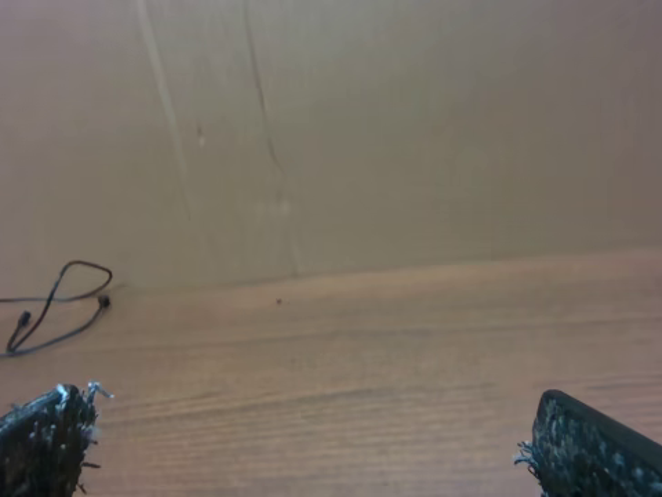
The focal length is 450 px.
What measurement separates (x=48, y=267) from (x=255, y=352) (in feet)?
1.525

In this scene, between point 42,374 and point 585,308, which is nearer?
point 585,308

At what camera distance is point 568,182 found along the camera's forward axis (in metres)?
0.570

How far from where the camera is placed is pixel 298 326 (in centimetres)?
54.3

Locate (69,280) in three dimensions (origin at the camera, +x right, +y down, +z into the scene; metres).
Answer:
(-0.442, 0.055, 0.742)

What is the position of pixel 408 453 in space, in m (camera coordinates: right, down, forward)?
(0.059, 0.155, 0.341)

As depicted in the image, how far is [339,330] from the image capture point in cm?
51.7

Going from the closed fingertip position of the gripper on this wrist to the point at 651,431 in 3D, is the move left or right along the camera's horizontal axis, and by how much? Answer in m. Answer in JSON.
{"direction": "right", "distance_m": 0.231}

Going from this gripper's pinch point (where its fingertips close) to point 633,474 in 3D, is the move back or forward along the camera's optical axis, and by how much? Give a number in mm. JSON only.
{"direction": "back", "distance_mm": 25}

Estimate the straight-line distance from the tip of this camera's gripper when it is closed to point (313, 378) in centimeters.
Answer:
36.2

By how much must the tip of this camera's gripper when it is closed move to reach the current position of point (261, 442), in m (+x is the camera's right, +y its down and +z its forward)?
(-0.056, 0.129, 0.281)

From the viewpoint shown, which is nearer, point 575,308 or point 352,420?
point 352,420

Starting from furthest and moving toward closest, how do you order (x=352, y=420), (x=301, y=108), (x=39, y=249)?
(x=39, y=249) > (x=301, y=108) > (x=352, y=420)

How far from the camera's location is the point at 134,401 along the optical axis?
0.456 m

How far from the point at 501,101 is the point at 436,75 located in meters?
0.085

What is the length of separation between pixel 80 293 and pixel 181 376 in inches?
14.85

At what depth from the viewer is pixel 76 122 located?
25.08 inches

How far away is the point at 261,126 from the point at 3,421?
56.5 centimetres

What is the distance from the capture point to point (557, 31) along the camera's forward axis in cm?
50.9

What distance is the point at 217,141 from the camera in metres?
0.617

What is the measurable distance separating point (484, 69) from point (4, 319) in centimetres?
81.3

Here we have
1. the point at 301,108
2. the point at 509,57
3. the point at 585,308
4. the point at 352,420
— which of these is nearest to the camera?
the point at 352,420

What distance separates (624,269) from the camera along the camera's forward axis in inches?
21.00

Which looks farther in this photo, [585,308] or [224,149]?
[224,149]

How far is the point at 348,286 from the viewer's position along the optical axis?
0.620 meters

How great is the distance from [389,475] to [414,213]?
14.38 inches

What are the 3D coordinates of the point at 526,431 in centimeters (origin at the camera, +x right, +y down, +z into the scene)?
(14.7, 13.8, 34.1)
